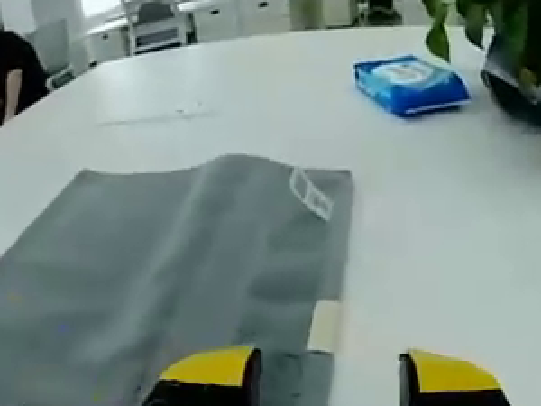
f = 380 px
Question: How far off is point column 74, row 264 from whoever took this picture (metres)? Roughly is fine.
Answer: 0.31 metres.

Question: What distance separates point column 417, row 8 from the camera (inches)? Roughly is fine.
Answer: 88 inches.

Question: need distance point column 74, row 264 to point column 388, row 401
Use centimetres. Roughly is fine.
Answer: 27 centimetres.

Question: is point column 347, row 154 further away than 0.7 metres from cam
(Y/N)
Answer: N.

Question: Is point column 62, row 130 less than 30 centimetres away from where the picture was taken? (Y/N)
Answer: N.

